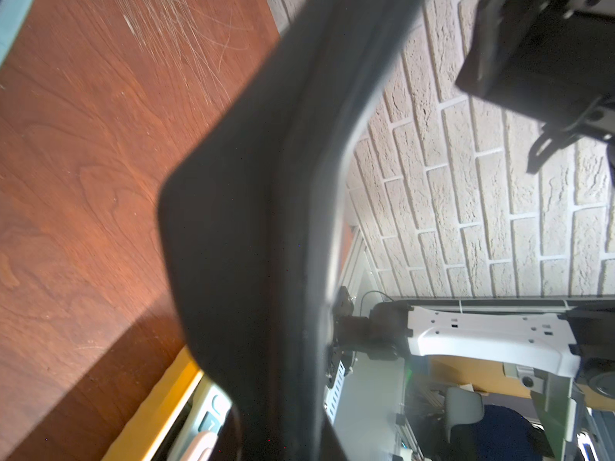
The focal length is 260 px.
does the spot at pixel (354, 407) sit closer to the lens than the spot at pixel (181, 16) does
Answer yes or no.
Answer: No.
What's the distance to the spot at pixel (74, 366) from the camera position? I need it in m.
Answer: 0.174 m.
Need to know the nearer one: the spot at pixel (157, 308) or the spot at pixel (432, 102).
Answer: The spot at pixel (157, 308).
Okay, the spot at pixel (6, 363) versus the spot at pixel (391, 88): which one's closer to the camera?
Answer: The spot at pixel (6, 363).
